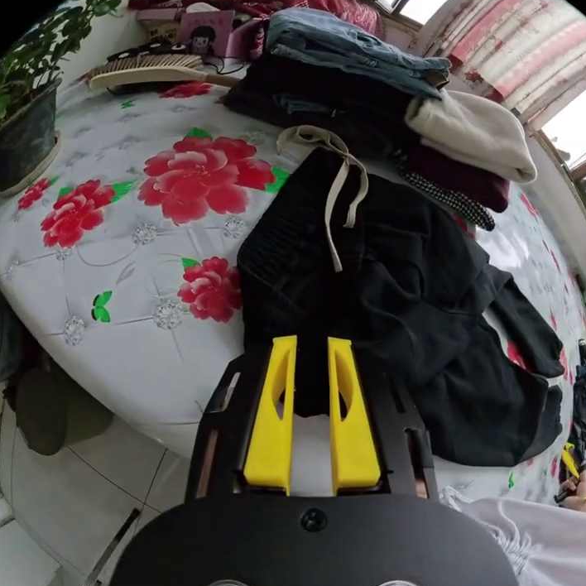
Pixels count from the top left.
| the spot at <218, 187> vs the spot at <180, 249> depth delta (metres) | 0.051 |
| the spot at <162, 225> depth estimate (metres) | 0.279 |
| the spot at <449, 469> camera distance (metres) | 0.228 |
